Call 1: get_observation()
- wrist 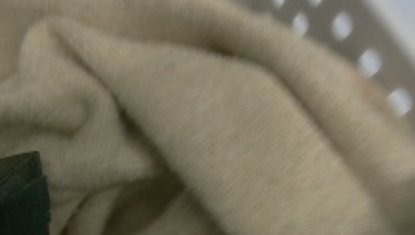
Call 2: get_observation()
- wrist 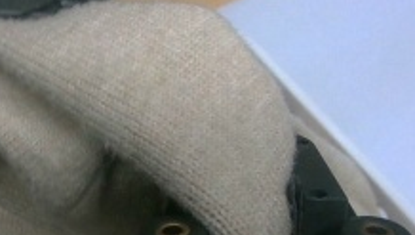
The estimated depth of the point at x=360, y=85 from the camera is thirty-three centimetres.
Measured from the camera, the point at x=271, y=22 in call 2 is thirty-eight centimetres away.
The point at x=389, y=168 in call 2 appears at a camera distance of twenty-eight centimetres.
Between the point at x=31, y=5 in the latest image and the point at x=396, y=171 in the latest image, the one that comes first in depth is the point at x=396, y=171 in the latest image.
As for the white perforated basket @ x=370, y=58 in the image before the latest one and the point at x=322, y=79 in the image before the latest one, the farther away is the white perforated basket @ x=370, y=58 in the image before the latest one.
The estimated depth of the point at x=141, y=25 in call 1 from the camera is eleven centimetres.
